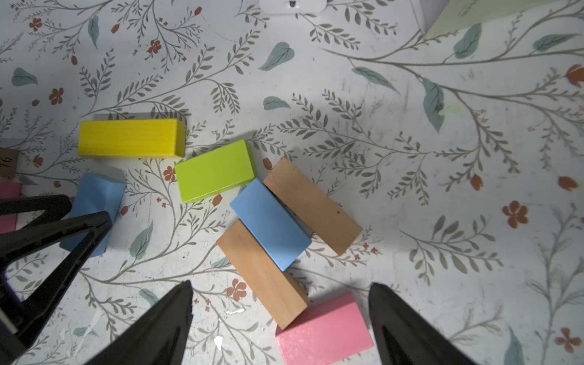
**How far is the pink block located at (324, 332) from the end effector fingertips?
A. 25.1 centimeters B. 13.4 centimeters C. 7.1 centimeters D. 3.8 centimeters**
C

